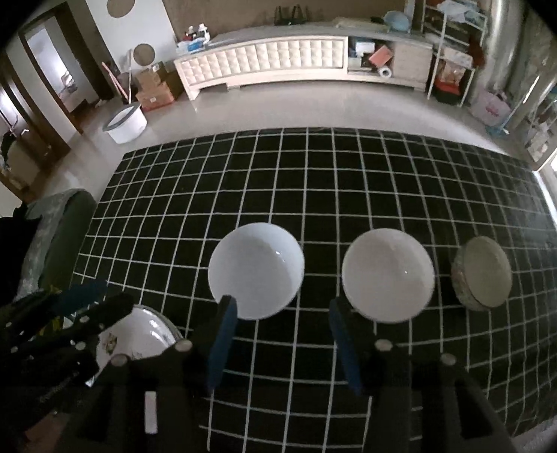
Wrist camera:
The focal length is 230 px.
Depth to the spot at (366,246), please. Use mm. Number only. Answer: 250
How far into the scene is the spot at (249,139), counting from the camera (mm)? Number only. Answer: 412
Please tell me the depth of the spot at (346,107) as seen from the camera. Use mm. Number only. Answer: 1073
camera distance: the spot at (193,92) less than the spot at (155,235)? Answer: Nope.
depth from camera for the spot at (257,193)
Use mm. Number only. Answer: 344
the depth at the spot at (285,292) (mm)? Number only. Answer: 257
